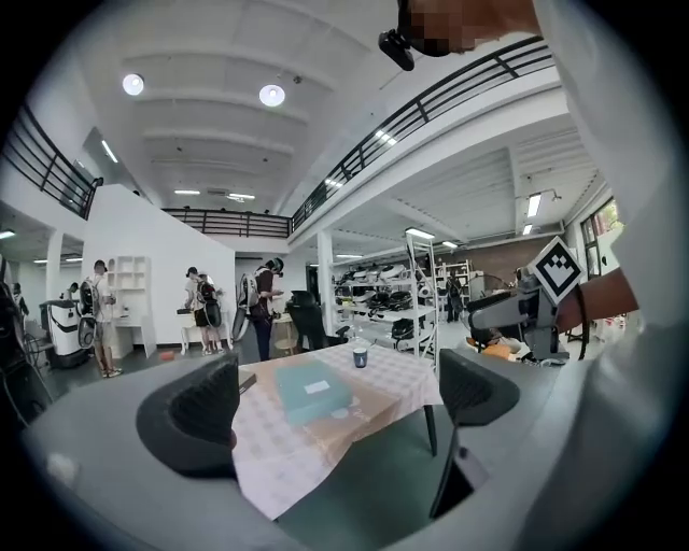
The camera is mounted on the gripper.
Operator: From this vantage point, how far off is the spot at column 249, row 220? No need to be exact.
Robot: Measured from the camera, the spot at column 249, row 220 is 4.8 m away.
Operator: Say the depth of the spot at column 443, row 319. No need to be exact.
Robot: The camera sees the spot at column 443, row 319 at a depth of 4.9 m.
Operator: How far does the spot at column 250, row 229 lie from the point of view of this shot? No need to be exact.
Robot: In this image, the depth of the spot at column 250, row 229 is roughly 4.8 m.
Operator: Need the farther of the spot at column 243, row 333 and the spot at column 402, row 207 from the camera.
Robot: Seen from the camera, of the spot at column 243, row 333 and the spot at column 402, row 207 the further one is the spot at column 402, row 207.
